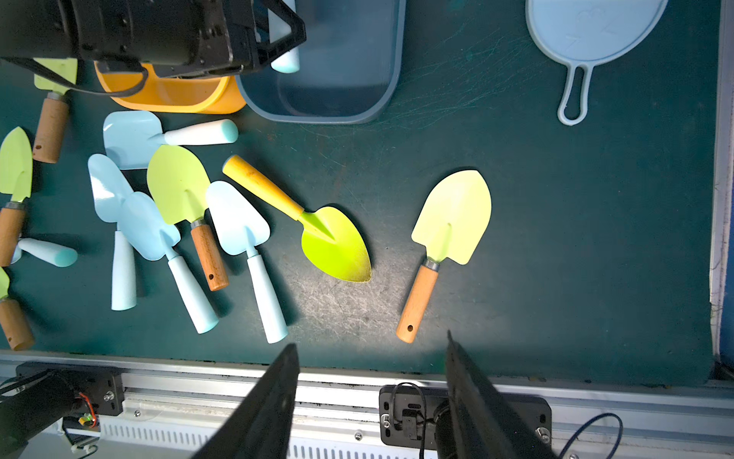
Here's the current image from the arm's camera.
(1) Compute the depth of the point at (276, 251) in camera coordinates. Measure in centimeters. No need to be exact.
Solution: 34
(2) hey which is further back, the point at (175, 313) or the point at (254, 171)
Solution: point at (175, 313)
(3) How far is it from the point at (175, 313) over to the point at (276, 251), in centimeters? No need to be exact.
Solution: 19
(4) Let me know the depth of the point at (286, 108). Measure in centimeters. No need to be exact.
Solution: 31
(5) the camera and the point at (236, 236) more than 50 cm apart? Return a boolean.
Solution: false
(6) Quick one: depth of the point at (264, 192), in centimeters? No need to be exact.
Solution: 30
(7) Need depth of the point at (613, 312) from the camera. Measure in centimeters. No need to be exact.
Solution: 28
